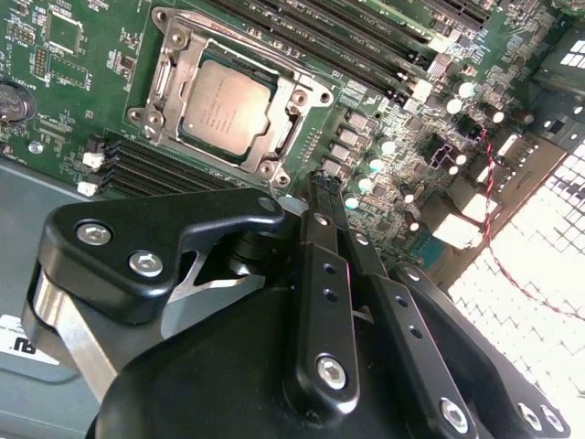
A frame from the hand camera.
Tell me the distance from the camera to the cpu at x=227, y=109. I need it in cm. 19.8 cm.
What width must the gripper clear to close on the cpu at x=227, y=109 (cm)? 4.5 cm.
